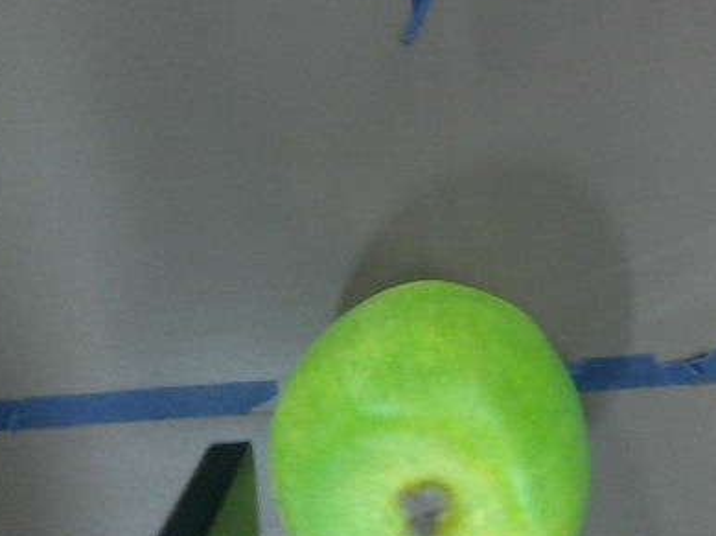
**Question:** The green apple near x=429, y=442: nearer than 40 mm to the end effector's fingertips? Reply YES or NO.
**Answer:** YES

